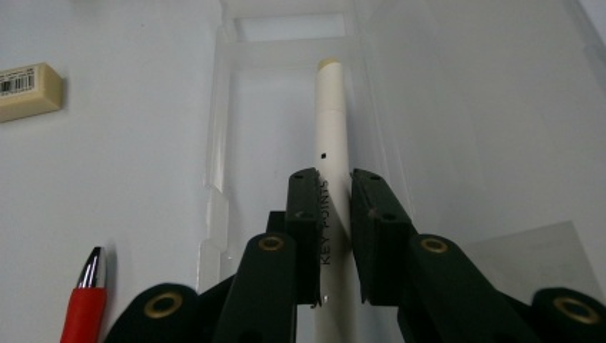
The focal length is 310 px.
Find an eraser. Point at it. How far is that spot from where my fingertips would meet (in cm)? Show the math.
Where the fingertips would meet: at (327, 189), depth ≈ 11.2 cm
Eraser: at (32, 82), depth ≈ 15.4 cm
Forward = object depth - fingertip depth = 15.4 - 11.2 = 4.2 cm
Right of the fingertips ≈ -14.4 cm
Down from the fingertips ≈ -5.1 cm
Straight-line distance = √(forward² + right² + down²) = √(4.2² + (-14.4)² + (-5.1)²) = 15.8 cm
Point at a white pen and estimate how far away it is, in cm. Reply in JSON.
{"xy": [335, 313], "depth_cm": 7.8}
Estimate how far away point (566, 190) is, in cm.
14.0
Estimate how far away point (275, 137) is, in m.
0.154
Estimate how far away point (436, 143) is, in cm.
15.1
